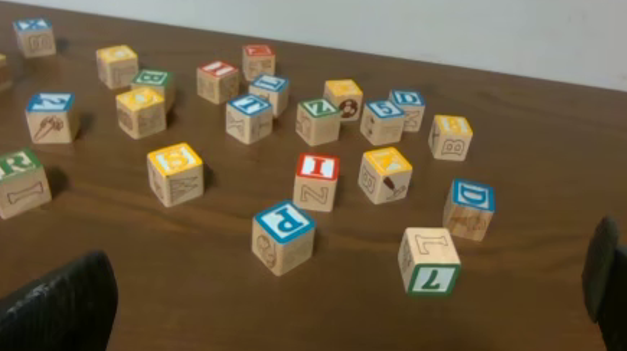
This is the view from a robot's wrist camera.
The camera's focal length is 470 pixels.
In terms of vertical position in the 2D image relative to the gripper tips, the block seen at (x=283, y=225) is further up.
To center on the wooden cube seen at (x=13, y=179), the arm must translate left.
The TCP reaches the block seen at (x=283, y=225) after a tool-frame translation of 41 millimeters to the left, 110 millimeters down and 168 millimeters forward.
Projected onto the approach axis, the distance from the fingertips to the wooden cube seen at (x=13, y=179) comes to 181 millimeters.
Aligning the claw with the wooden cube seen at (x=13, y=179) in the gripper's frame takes 214 millimeters to the left and 86 millimeters down.
